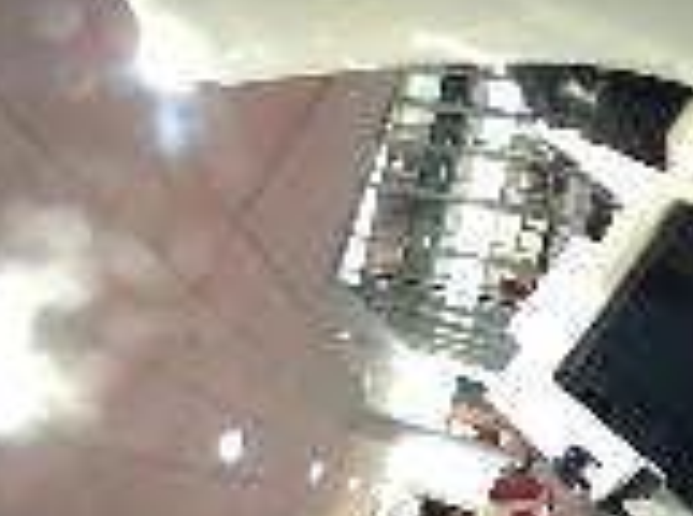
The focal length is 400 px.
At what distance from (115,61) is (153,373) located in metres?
1.92

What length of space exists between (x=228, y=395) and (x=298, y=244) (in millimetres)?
1472

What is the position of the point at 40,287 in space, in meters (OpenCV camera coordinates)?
(-1.588, 0.043, 1.880)

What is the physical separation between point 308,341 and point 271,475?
146.2cm

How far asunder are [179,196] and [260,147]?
2.710ft

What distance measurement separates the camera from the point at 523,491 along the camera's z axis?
2.18 m

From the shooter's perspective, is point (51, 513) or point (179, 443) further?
point (179, 443)

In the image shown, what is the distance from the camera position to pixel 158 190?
249.5cm

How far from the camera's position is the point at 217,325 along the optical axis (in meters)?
3.05

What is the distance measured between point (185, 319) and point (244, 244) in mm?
760

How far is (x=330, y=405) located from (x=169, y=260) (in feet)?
9.23

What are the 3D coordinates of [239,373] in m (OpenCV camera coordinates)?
(-0.917, 0.925, 3.292)

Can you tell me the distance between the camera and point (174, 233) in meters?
2.64

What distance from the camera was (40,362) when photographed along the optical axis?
1872mm

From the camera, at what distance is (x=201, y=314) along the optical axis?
290.9 centimetres

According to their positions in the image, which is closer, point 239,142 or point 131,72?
point 131,72

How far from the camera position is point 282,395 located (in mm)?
3834

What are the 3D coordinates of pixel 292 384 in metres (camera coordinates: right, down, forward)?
(-0.558, 1.236, 3.957)

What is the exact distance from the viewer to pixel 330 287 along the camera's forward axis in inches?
170.13

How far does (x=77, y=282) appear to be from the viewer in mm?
2073
